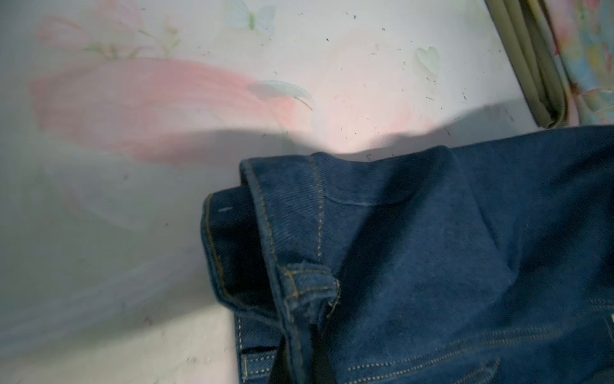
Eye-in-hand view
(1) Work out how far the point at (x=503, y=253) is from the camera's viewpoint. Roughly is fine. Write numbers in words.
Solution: seventeen centimetres
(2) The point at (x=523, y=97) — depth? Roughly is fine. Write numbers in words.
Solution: twenty-nine centimetres
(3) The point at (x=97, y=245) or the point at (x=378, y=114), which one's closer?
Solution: the point at (x=97, y=245)
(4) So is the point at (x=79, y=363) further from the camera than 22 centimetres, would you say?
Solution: no
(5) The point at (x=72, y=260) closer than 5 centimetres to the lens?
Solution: no
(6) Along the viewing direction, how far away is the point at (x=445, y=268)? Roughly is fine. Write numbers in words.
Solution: fourteen centimetres
